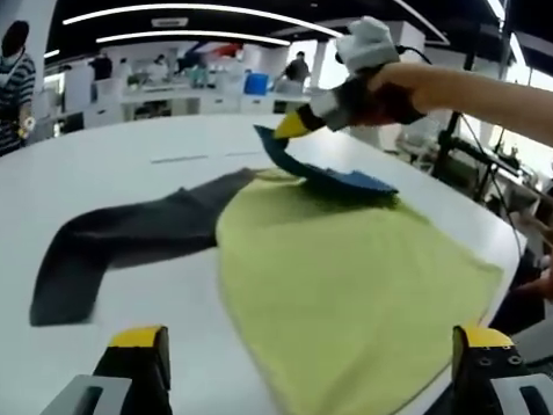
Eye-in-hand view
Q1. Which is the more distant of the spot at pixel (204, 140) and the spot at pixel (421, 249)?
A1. The spot at pixel (204, 140).

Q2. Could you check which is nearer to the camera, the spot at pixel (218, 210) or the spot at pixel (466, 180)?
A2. The spot at pixel (218, 210).

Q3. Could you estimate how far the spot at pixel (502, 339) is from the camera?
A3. About 5.9 centimeters.

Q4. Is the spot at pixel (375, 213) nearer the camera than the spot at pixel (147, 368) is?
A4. No.

